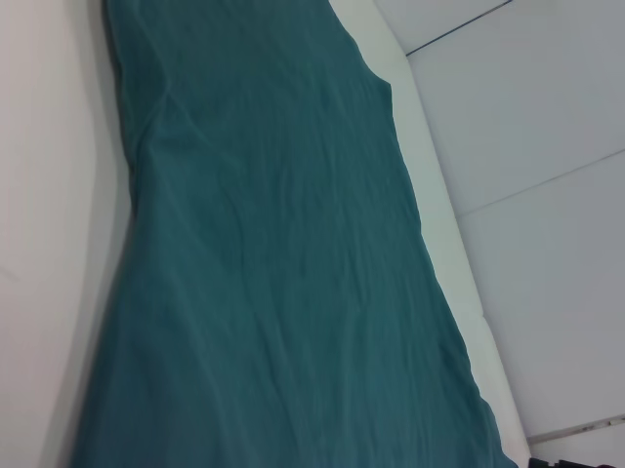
Input: closer to camera: the spot at [493, 365] or the shirt at [274, 272]? Format: JSON
Output: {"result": "shirt at [274, 272]"}
Input: Which is at less depth: the spot at [276, 277] or the spot at [151, 269]? Format: JSON
Output: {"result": "spot at [151, 269]"}
Input: What's the 3D distance the shirt at [274, 272] to the spot at [276, 277]? (in cm) Format: JSON
Output: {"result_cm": 0.3}
Input: How far back from the lens is the spot at [514, 124]? (in cm) Format: JSON
Output: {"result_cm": 104.3}
Input: Which is at less depth: the spot at [228, 203] or the spot at [398, 39]? Format: JSON
Output: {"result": "spot at [228, 203]"}
Input: how far away is the spot at [307, 360] from the camera in this shot
(in cm) Format: JSON
Output: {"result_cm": 34.6}
Input: How far is the spot at [398, 39] away from the spot at [228, 203]? (in cm) Format: JSON
Output: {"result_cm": 93.6}
